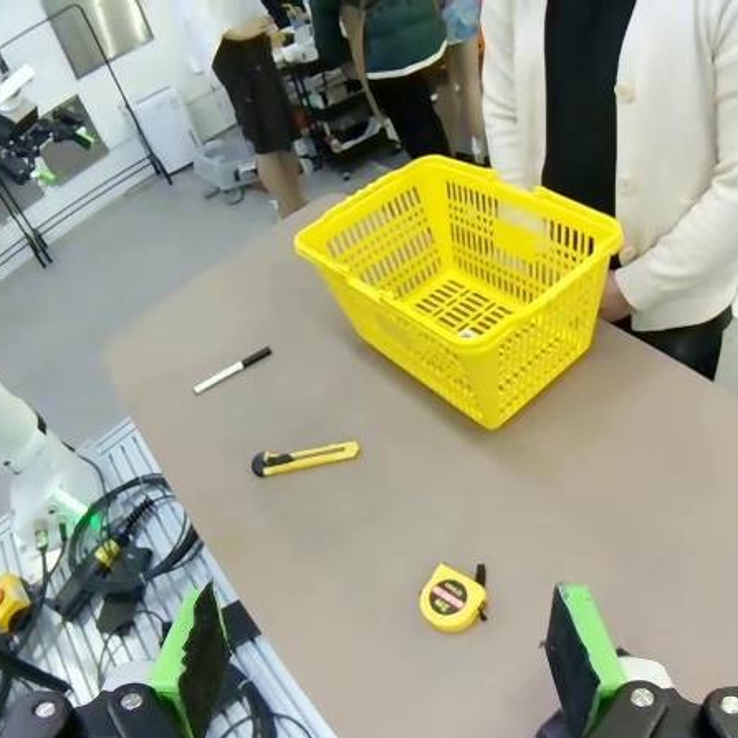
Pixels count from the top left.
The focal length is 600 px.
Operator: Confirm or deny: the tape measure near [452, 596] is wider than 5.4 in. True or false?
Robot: False
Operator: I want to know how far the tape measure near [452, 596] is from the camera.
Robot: 22.6 in
